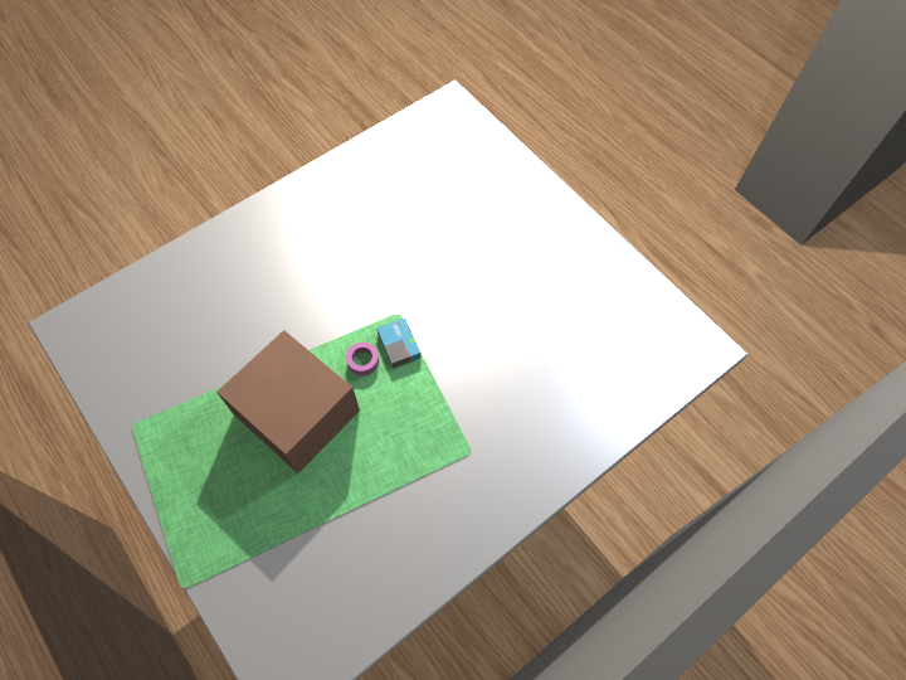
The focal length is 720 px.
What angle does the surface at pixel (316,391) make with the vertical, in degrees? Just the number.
90

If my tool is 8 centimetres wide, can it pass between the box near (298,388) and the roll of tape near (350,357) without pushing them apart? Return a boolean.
false

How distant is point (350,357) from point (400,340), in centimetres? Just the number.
8

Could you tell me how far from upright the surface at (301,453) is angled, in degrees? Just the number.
0

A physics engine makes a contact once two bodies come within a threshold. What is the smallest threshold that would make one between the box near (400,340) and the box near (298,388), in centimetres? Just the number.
8

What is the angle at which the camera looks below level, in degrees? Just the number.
63

